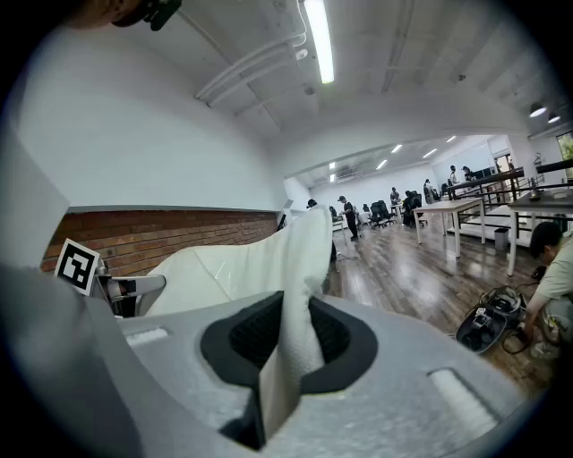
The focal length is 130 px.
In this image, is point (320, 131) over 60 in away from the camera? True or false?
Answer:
True
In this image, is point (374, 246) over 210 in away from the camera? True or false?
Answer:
False
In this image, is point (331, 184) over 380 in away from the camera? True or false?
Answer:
False
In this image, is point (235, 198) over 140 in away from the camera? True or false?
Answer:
False
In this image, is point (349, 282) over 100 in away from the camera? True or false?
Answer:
False
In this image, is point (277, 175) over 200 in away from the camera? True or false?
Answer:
False
